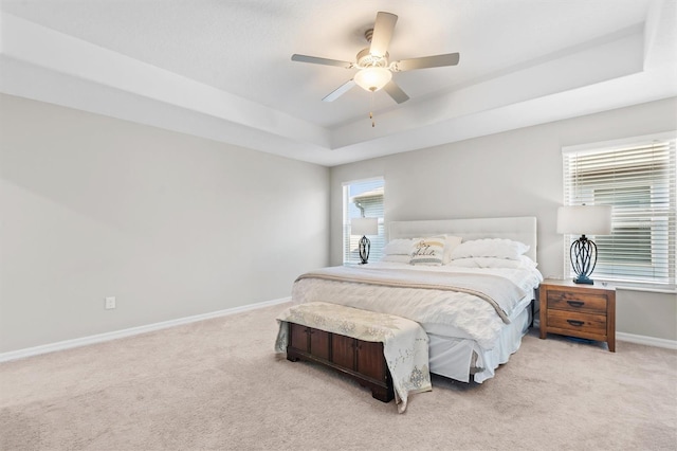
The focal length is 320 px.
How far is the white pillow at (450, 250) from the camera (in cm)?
420.3
